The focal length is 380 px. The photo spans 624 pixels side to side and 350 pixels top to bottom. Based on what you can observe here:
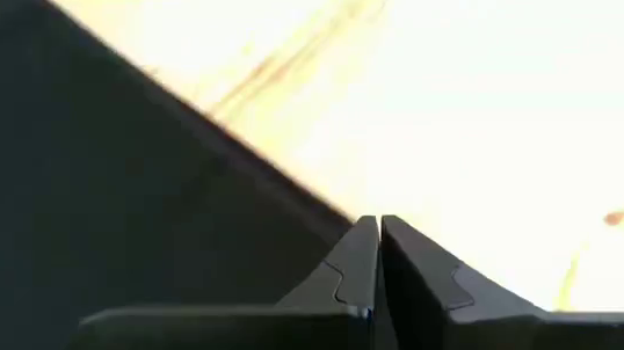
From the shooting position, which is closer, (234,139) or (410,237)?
(410,237)

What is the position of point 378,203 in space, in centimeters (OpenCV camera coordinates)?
(2.9, 1.2, 16.0)

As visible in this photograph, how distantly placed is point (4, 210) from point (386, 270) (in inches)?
5.23

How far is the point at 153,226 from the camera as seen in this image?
142mm

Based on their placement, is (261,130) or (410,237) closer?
(410,237)

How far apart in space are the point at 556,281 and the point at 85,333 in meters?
0.186

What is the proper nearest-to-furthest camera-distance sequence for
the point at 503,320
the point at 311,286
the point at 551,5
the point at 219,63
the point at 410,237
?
the point at 503,320 < the point at 311,286 < the point at 410,237 < the point at 219,63 < the point at 551,5

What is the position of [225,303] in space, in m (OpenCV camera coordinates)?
(-0.031, 0.047, 0.140)

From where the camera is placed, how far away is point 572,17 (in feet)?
0.706

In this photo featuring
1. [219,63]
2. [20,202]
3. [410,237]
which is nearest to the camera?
[410,237]

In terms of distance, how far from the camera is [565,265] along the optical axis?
16.7 centimetres

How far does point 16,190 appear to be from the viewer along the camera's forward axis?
13.6 cm

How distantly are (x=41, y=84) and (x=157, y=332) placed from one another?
0.499ft

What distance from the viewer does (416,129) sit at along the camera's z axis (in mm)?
175

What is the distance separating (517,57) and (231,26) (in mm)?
153

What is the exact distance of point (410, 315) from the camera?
0.066m

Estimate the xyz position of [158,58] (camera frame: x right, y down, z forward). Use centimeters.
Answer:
(-6.6, -5.0, 16.3)

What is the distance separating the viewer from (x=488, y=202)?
17.0 centimetres

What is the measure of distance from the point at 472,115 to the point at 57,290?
186mm

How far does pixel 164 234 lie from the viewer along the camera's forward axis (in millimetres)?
141

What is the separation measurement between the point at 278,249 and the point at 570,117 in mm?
169

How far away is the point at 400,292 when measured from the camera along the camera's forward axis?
71 millimetres

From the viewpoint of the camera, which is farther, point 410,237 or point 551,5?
point 551,5
